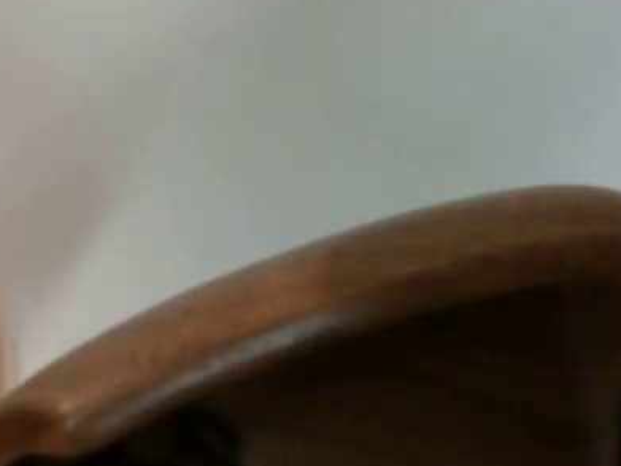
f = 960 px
From the camera's point of view, is the point at (300,428) or the point at (123,150) farther away?
Answer:
The point at (123,150).
In this image, is the point at (342,425) over 20 centimetres away from the camera?
Answer:
No.
Give the depth of the point at (299,134) relative to the camera.
Answer:
37.1 centimetres.
the depth at the point at (499,188)?
Answer:
37.9 centimetres.
Let me know the depth of the point at (607,43).
Answer:
39.0 centimetres.
how far away is the point at (51,27) from the camera in this shot
Answer:
36.3 centimetres.
how far the point at (300,428) from the point at (342,425)
Answer:
0.6 centimetres.
